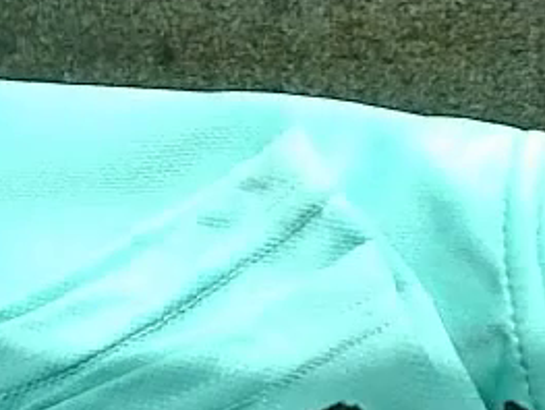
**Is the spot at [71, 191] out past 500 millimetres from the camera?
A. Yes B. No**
B

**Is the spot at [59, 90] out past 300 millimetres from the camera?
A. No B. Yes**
A

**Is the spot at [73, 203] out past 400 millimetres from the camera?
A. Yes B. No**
B

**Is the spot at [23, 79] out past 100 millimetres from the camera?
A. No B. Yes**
B

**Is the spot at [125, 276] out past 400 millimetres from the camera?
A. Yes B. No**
B

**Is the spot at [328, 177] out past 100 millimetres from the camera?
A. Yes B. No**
A

